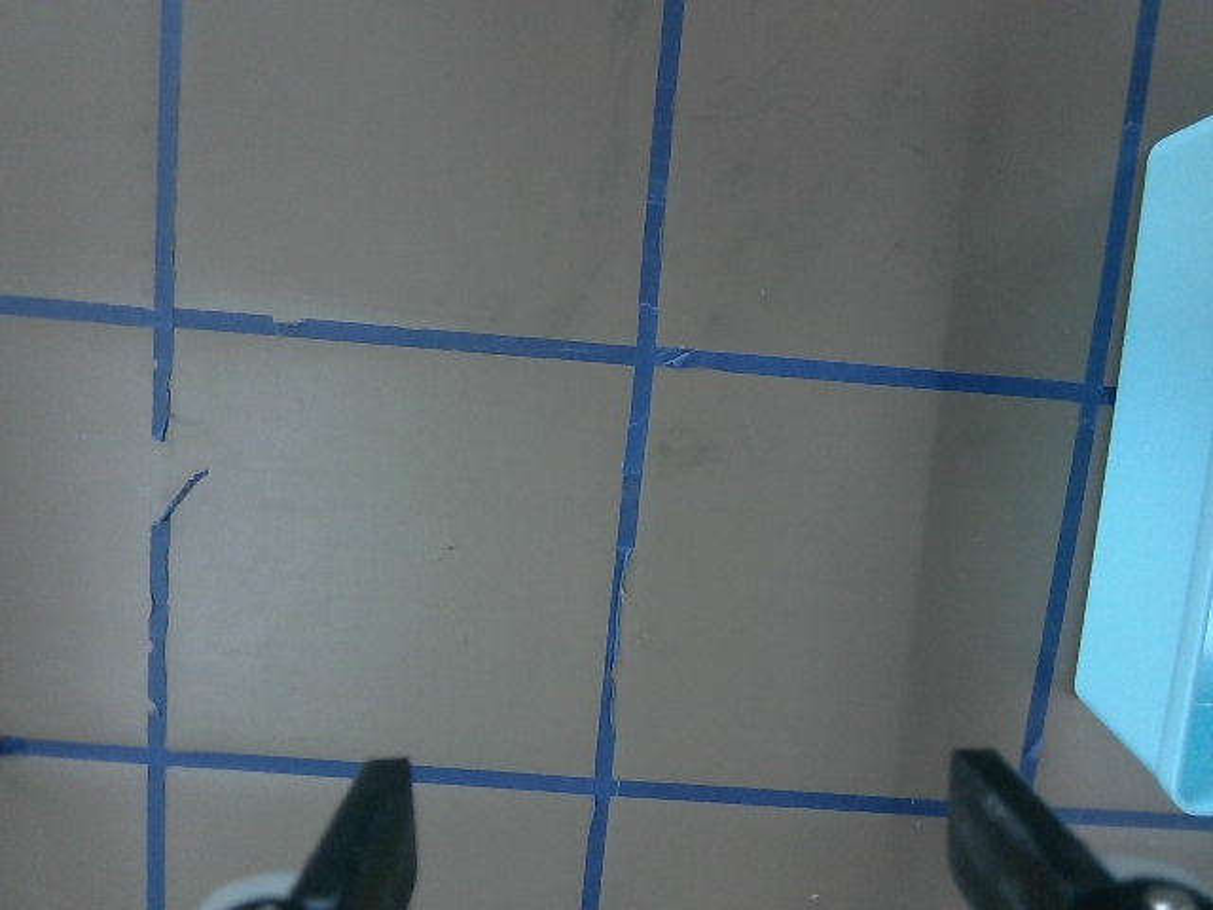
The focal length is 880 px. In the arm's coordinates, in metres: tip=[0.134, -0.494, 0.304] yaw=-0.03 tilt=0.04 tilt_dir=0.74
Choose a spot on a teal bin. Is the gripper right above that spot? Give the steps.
Teal bin: at (1147, 634)
Spot straight below the gripper: (619, 514)
Offset right in the picture ~ 0.253 m
Offset up in the picture ~ -0.055 m
Picture right, in the arm's axes = (cos(yaw), sin(yaw)) = (cos(-0.03), sin(-0.03)) = (1.000, -0.030)
Picture up, in the arm's axes = (-sin(yaw), cos(yaw)) = (0.030, 1.000)
Move = offset right * picture right + offset up * picture up = 0.253 * (1.000, -0.030) + (-0.055) * (0.030, 1.000) = (0.251, -0.063) m
New position = tip + move = (0.134, -0.494) + (0.251, -0.063) = (0.385, -0.557) m
Length of the move = sqrt(0.251**2 + (-0.063)**2) = 0.259 m
Lined up (within 0.02 m)? 0.259 >= 0.02, so no
